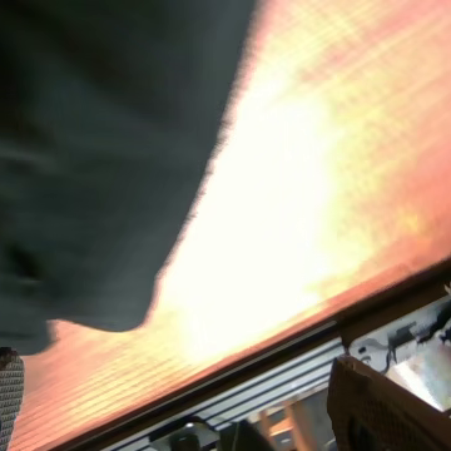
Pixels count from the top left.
Side of the black garment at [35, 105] with respect to the end effector: left or right?
left

Along the tool's pointing axis, how far past the tip is the black garment?
8.5 centimetres

Gripper-frame vertical error to the black garment?
up by 4.6 centimetres

